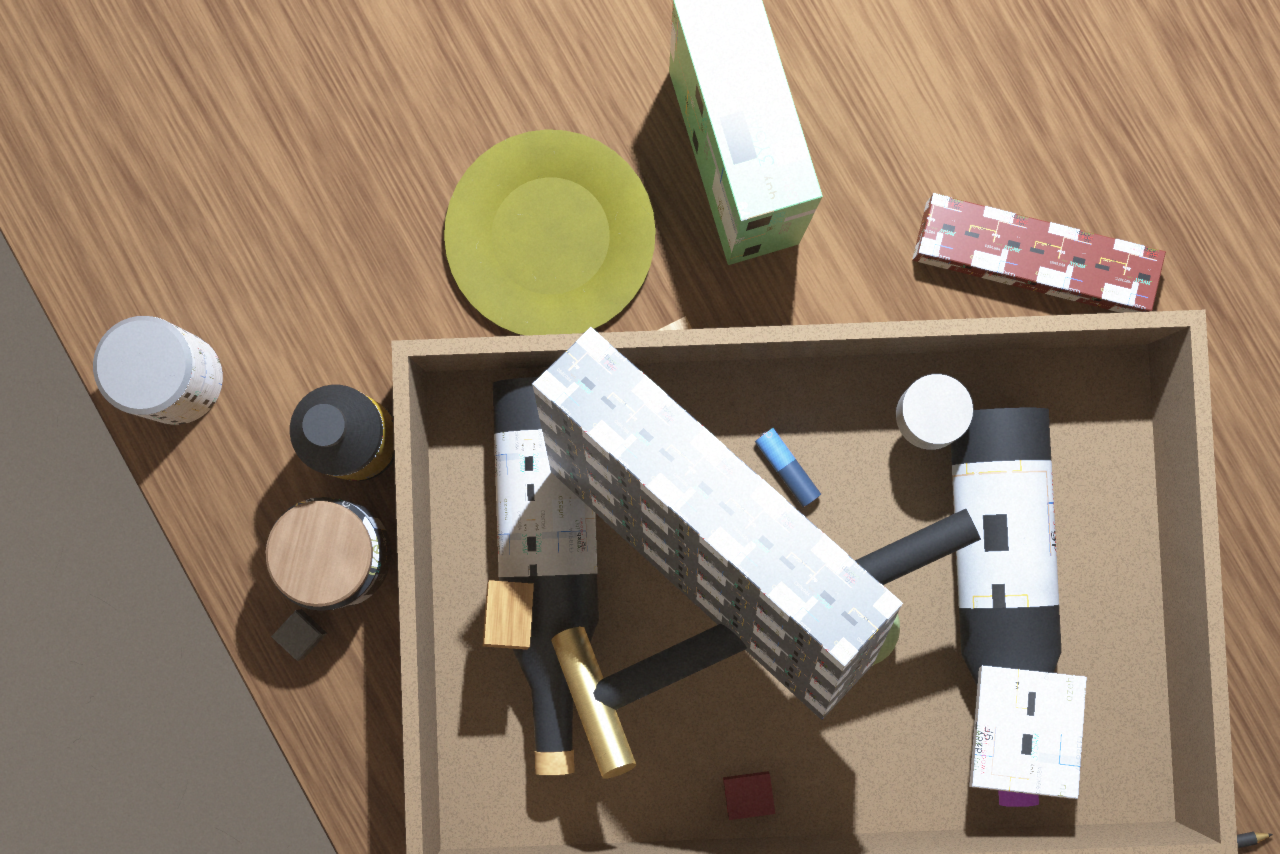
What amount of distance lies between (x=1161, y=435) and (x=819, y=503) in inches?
10.71

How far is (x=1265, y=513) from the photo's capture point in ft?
4.928

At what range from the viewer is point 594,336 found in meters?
1.253

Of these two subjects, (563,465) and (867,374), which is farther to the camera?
(867,374)

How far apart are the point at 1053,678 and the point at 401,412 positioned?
0.521m

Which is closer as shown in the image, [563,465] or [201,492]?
[563,465]

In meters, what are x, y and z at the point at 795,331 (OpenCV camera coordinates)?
(0.115, -0.070, 1.392)

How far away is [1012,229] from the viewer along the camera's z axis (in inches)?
58.18

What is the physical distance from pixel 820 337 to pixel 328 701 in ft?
1.586

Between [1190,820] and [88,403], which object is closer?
[1190,820]

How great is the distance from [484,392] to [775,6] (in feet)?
1.284

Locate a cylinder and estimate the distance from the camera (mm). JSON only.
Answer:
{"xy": [934, 412], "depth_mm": 1411}

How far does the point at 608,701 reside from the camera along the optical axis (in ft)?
4.525

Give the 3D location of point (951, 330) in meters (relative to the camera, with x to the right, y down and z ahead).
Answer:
(0.229, -0.071, 1.392)

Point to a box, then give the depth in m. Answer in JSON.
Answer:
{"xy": [742, 125], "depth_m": 1.321}

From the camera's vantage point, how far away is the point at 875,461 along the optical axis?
1.502 m

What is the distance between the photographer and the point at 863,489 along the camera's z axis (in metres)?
1.501

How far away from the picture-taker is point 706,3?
132.7 cm

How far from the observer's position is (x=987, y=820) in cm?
148.2
